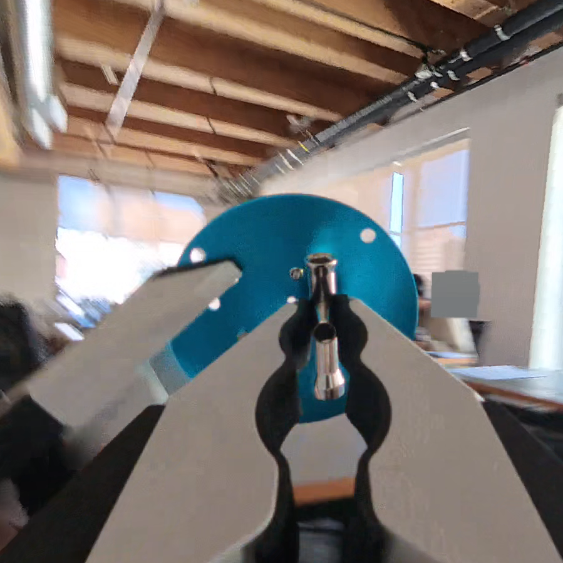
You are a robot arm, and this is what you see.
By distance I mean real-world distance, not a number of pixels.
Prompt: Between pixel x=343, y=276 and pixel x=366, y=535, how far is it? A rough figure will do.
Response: roughly 0.1 m

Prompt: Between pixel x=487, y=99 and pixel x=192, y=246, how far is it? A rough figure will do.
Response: roughly 5.2 m

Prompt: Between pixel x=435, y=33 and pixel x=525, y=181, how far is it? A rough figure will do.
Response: roughly 1.4 m

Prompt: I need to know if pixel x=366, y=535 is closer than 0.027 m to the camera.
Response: no

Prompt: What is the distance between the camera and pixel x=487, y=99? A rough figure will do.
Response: roughly 4.7 m

